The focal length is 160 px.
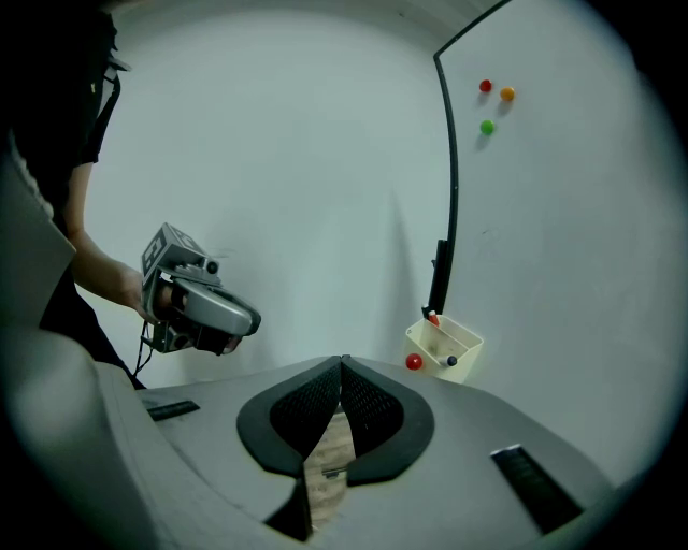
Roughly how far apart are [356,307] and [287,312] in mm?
334

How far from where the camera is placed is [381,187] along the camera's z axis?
28.03 inches

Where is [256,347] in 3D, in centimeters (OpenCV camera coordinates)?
(-42.8, 36.3, 69.4)

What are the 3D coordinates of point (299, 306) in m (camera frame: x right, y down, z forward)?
(-0.206, 0.154, 0.718)

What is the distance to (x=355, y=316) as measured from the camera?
81.5cm

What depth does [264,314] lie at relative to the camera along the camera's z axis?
0.677 m

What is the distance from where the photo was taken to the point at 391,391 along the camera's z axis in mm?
62

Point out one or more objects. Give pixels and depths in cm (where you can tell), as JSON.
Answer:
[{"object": "small red magnet", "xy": [484, 87]}, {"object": "red cap", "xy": [432, 319], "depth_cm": 30.3}, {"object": "big white whiteboard", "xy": [570, 237]}, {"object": "small cream plastic tray", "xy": [464, 362], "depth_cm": 21.8}, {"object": "red round magnet", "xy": [414, 364], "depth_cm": 25.3}, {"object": "small orange magnet", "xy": [505, 96]}]

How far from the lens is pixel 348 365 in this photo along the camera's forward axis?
0.305 ft

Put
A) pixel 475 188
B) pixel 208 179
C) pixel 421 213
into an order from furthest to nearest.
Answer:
pixel 421 213 → pixel 208 179 → pixel 475 188

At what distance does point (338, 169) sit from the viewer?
63.9 centimetres

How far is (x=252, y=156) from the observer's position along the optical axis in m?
0.526

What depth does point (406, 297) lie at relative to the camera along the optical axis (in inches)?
35.01

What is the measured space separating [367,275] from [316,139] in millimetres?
668

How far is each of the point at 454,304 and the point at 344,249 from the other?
51.0 centimetres

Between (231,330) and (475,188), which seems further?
(475,188)

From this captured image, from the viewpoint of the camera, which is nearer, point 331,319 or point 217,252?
point 217,252

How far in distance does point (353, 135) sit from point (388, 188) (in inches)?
11.87
